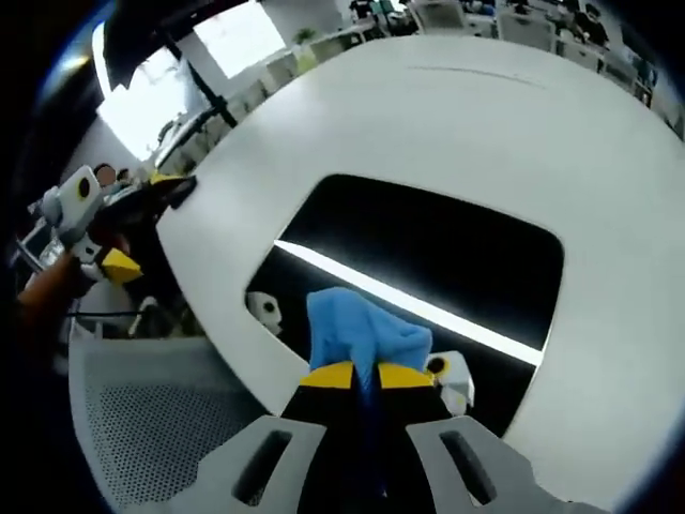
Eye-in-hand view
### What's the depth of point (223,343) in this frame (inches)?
~7.3 inches

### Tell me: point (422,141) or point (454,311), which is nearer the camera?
Point (454,311)

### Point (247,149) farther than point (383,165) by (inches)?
~6.3 inches

